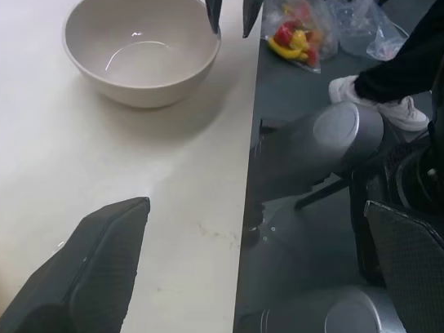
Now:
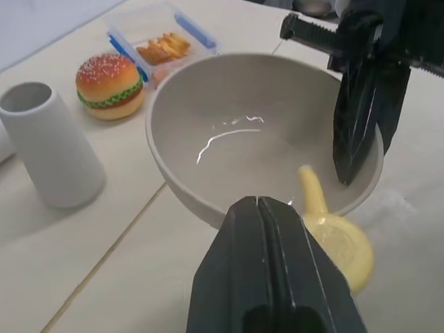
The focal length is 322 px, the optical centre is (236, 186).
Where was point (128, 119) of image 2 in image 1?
out of view
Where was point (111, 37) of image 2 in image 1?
out of view
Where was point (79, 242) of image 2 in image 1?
out of view
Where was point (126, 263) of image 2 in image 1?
out of view
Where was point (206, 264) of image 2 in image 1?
on the gripper
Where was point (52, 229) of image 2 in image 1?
out of view
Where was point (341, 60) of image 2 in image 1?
moved
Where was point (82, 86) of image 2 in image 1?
out of view
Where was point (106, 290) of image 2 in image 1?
out of view
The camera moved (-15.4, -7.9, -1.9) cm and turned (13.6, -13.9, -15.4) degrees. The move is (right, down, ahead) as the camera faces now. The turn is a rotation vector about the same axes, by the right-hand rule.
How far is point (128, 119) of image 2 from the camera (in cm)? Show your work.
Match in image 1: out of view, so can't triangulate
Depth by eye ≈ 44.8 cm
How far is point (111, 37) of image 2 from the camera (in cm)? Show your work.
Match in image 1: out of view, so can't triangulate
Depth by eye ≈ 47.8 cm
